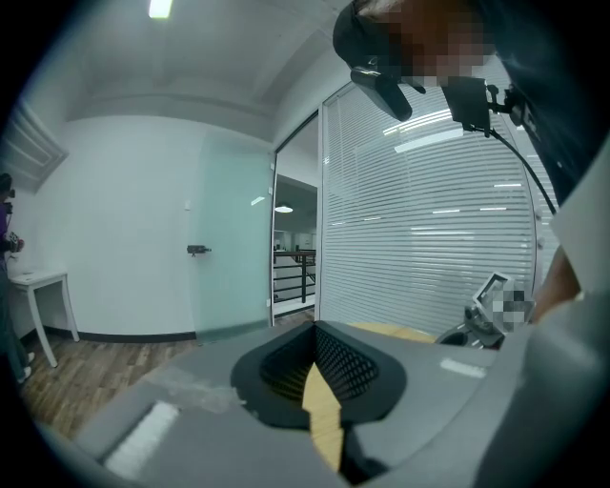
From the lens, point <389, 260> is about 64.5 centimetres away.
Looking through the camera, point <371, 170> is about 71.6 centimetres away.
The distance from the camera to point <413, 253> is 56.1 centimetres.
The vector from point <405, 237> to point <389, 260> has a length of 13.4 centimetres.
Of point <241, 139> and point <405, 237>, the one with the larger depth is point <241, 139>.
Looking through the camera, point <259, 275> is about 159.2 centimetres away.
Relative to the camera, point <399, 144> sits at a depth of 57.9 centimetres.
